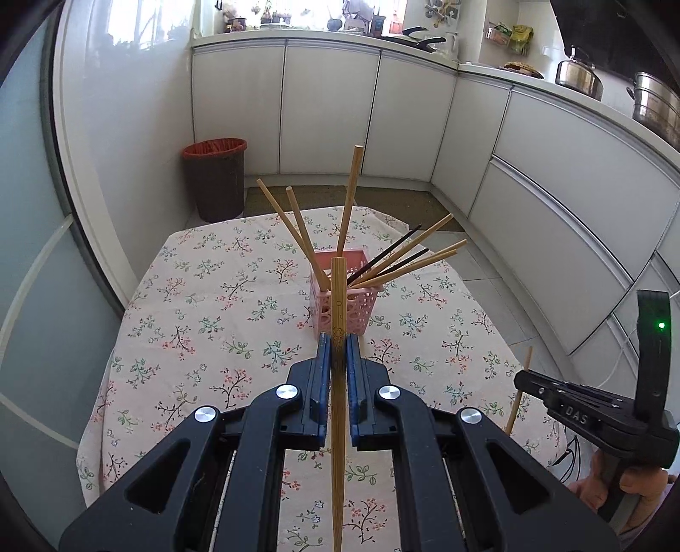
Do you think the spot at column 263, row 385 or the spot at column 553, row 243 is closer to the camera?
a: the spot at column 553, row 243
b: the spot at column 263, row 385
b
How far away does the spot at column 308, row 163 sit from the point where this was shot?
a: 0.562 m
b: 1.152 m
b
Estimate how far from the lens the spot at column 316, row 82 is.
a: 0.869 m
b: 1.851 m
a
